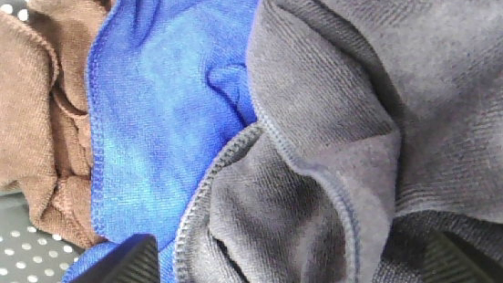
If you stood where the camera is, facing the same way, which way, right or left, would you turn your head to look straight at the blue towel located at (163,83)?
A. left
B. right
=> A
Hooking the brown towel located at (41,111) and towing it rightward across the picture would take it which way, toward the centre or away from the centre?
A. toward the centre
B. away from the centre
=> A
